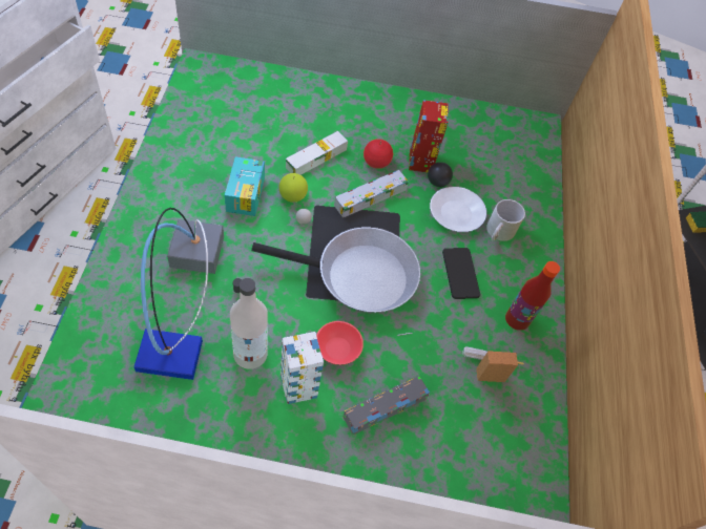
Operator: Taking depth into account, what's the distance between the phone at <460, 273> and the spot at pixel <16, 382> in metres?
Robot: approx. 1.54 metres
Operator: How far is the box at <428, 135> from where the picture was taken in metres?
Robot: approx. 1.72 metres
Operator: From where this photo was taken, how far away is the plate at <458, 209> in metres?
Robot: approx. 1.77 metres
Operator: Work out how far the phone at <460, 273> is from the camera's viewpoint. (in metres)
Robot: approx. 1.66 metres
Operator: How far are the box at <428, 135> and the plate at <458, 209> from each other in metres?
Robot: approx. 0.21 metres
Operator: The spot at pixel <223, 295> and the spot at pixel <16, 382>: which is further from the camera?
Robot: the spot at pixel <16, 382>
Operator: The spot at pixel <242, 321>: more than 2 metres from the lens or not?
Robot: no
